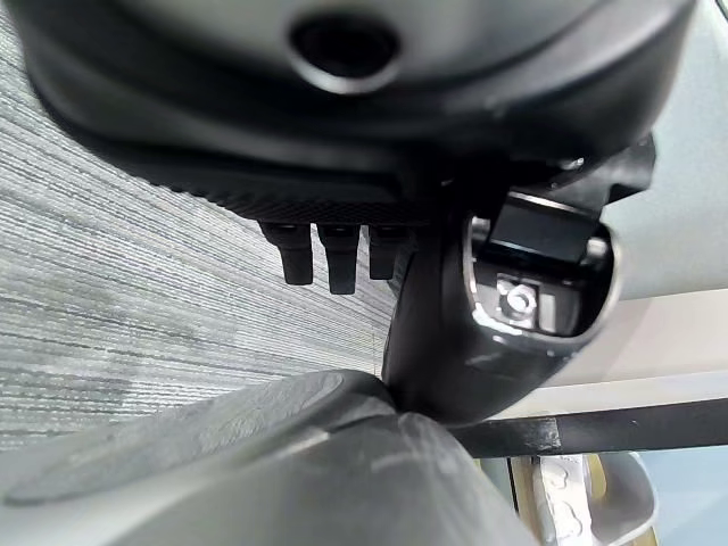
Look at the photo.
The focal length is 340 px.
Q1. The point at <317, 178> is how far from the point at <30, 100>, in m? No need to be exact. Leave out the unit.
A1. 0.31

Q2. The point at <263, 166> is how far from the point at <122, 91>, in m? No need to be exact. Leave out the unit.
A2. 0.02

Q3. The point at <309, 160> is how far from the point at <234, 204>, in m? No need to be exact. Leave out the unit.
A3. 0.03

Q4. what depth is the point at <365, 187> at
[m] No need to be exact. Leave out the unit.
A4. 0.06

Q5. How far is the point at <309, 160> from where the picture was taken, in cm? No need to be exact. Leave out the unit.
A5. 6

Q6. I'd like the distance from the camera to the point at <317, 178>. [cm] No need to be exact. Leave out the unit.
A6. 6

